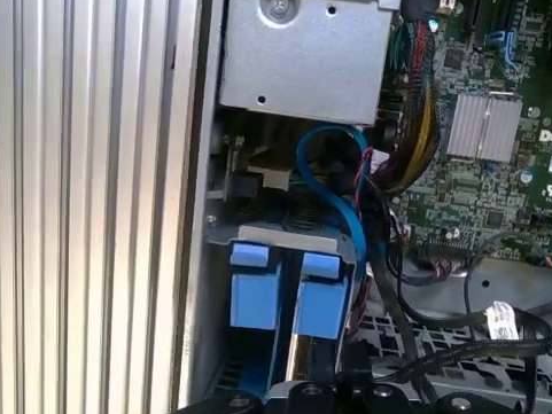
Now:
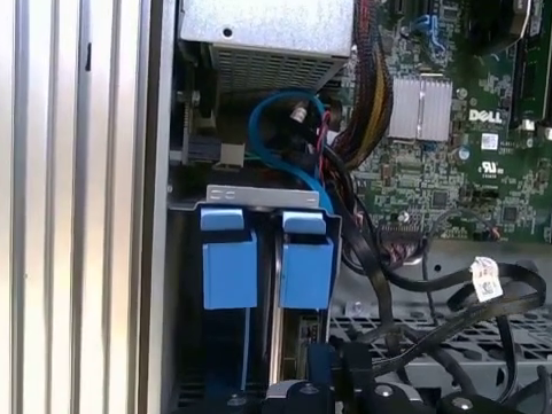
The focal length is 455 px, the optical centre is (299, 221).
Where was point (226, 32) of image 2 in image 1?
[261, 99]
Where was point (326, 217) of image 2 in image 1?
[342, 261]
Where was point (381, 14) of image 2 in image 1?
[454, 26]
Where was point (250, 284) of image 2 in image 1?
[270, 311]
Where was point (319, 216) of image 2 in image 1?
[336, 260]
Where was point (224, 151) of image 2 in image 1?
[268, 178]
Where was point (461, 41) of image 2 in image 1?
[542, 56]
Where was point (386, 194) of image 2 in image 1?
[438, 209]
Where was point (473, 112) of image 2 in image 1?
[544, 133]
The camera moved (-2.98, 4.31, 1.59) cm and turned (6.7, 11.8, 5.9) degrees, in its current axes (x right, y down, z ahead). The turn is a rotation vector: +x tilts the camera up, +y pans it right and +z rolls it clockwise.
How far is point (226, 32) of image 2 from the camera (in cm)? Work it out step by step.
In image 1: (261, 99)
Lens distortion: small
With the camera's turn undone = (261, 99) rotated by (-6.7, -11.8, -5.9) degrees = (156, 160)
Shift in y = 160 − 32 = 128 px
Pixels from centre = 160 − 221 = -61 px
Depth = (focal length × move down − pixels from centre × move ahead) ÷ shift = (455 × 4.31 − (-61) × 1.59) ÷ 128 = (1961.05 − (-96.99)) ÷ 128 = 2058.04 ÷ 128 = 16.1 cm
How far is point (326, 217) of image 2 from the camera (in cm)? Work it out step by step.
In image 1: (342, 261)
Lens distortion: small
With the camera's turn undone = (342, 261) rotated by (-6.7, -11.8, -5.9) degrees = (255, 316)
Shift in y = 316 − 217 = 99 px
Pixels from centre = 316 − 221 = 95 px
Depth = (focal length × move down − pixels from centre × move ahead) ÷ shift = (455 × 4.31 − 95 × 1.59) ÷ 99 = (1961.05 − 151.05) ÷ 99 = 1810 ÷ 99 = 18.3 cm
